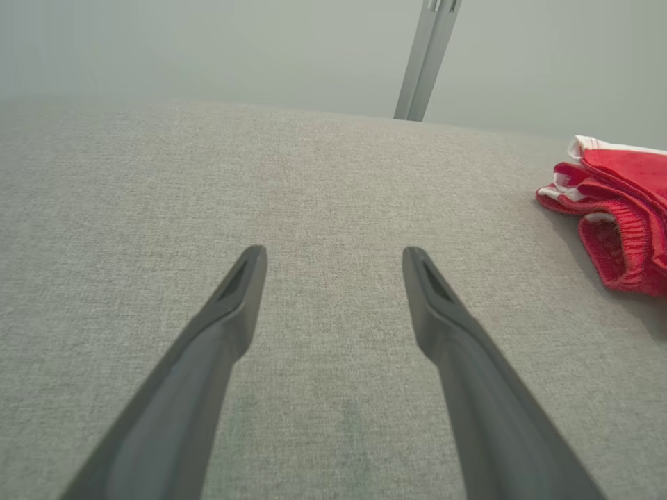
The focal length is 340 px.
How far is pixel (x=529, y=175) from where the picture was taken? In cm, please. Tell me briefly. The range from the camera to pixel (x=529, y=175) is 32.4 centimeters.
Figure out whether pixel (x=578, y=382) or the garment at (x=649, y=221) is nearer the camera. Use a full sentence. Of the garment at (x=649, y=221) and pixel (x=578, y=382), the one in front from the camera's view is pixel (x=578, y=382).
For this image, determine the depth of pixel (x=105, y=410). In cm, please. Tell me briefly. The depth at pixel (x=105, y=410) is 12.9 centimeters.
Could you work out the distance between the metal post at (x=427, y=58) and the garment at (x=649, y=221)? In cm, please. Use a full sentence. distance from the metal post at (x=427, y=58) to the garment at (x=649, y=221) is roughly 56.1 centimeters
If you measured from the camera, would pixel (x=191, y=292) or pixel (x=598, y=49) be closer? Tell me briefly. Depth-wise, of pixel (x=191, y=292) and pixel (x=598, y=49), the nearer is pixel (x=191, y=292).
Can you tell me whether pixel (x=37, y=349) or the metal post at (x=427, y=58) is closer to the camera? Use a full sentence. From the camera's viewpoint, the closer of pixel (x=37, y=349) and the metal post at (x=427, y=58) is pixel (x=37, y=349).
Less than 10 centimeters between the lens and pixel (x=46, y=268)? nope
